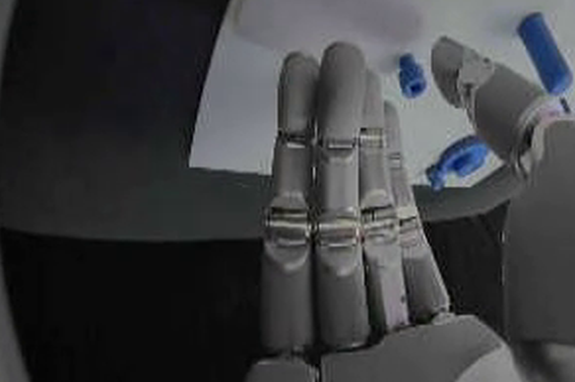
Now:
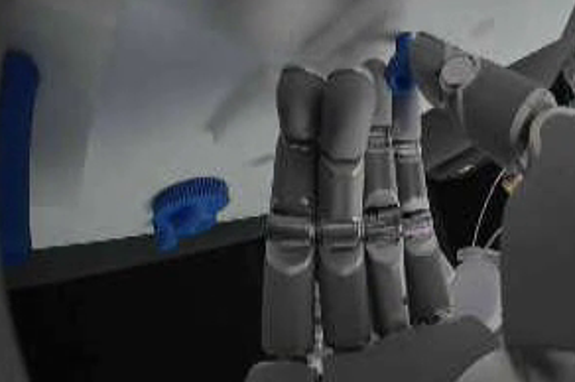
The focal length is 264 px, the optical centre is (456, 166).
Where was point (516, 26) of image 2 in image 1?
out of view
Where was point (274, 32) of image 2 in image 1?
out of view
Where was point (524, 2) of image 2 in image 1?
out of view
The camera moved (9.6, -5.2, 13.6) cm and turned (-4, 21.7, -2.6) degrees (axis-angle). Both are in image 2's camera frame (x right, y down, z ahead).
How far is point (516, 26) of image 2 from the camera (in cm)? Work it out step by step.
In image 1: out of view, so can't triangulate
Depth by eye ≈ 17.2 cm
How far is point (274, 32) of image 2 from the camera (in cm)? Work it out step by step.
In image 1: out of view, so can't triangulate
Depth by eye ≈ 8.1 cm
